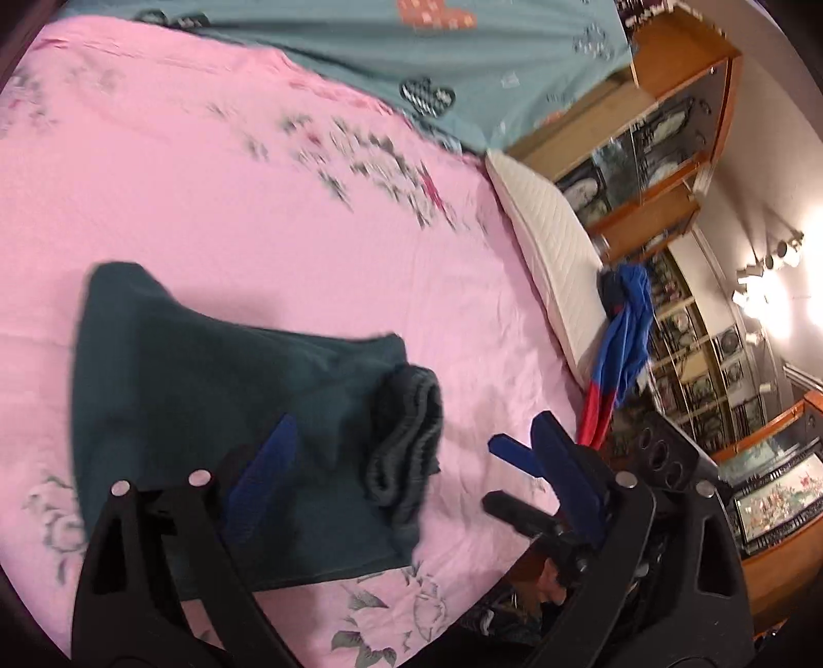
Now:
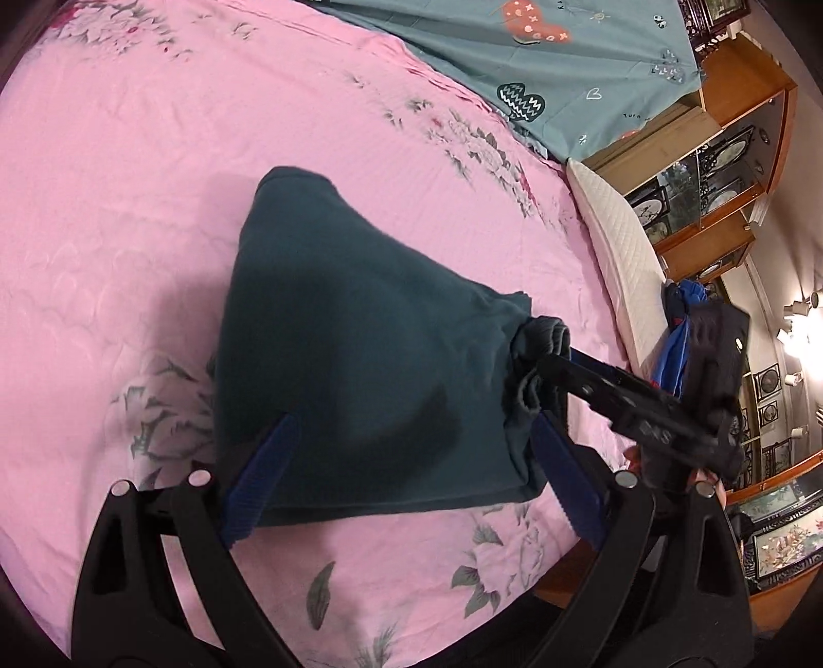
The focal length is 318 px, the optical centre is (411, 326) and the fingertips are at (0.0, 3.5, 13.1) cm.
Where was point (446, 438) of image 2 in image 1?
[296, 522]
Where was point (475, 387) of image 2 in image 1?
[317, 468]
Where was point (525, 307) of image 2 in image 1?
[393, 354]
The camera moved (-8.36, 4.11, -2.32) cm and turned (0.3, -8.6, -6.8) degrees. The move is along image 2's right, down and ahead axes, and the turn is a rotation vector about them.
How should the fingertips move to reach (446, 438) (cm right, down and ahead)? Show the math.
Same point in image 1: (296, 522)
Lens distortion: too large to triangulate
Depth ≈ 17.9 cm
Right of the camera ≈ 2.1 cm
Down from the camera ≈ 6.6 cm
From the fingertips = (right, down, depth) - fingertips = (2.1, 6.6, 17.9) - (0.0, 3.5, 13.1) = (2.1, 3.1, 4.8) cm
Between the fingers? no
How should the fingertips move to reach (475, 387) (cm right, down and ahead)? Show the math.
Same point in image 1: (317, 468)
Lens distortion: too large to triangulate
Depth ≈ 20.5 cm
Right of the camera ≈ 4.2 cm
Down from the camera ≈ 4.1 cm
From the fingertips = (right, down, depth) - fingertips = (4.2, 4.1, 20.5) - (0.0, 3.5, 13.1) = (4.2, 0.6, 7.4) cm
Between the fingers? no
